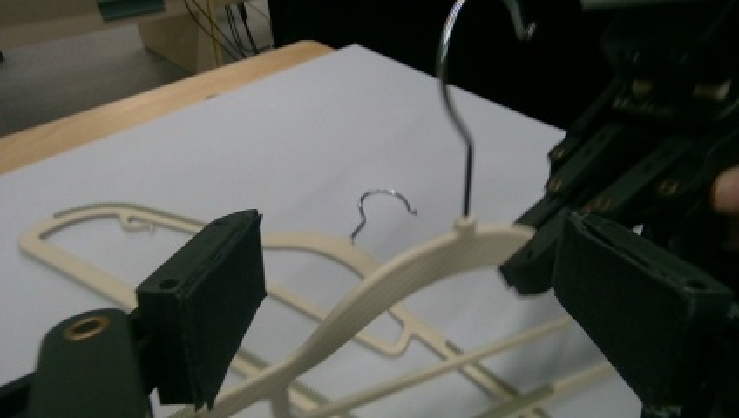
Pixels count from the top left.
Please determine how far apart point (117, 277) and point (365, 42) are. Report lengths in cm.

They're about 111.4 centimeters apart.

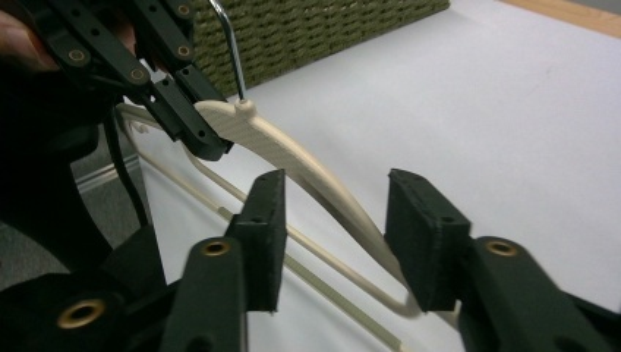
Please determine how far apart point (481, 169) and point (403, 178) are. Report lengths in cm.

They're about 19.0 centimeters apart.

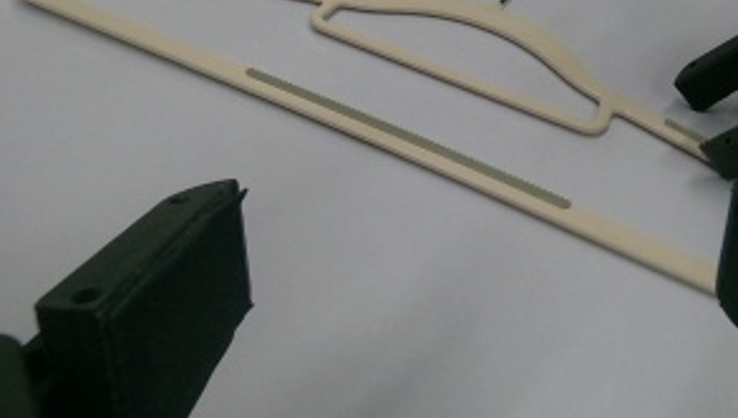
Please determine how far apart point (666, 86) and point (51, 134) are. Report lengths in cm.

They're about 27.3 centimeters apart.

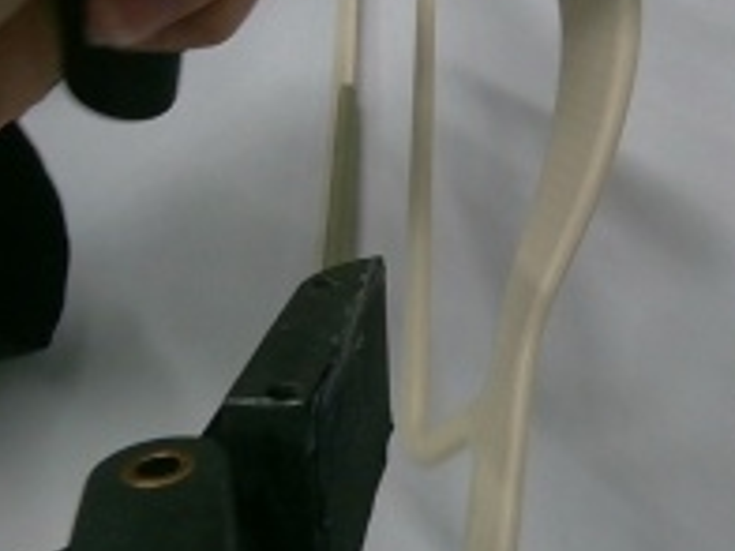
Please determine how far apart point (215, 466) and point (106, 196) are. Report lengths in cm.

They're about 23.7 centimeters apart.

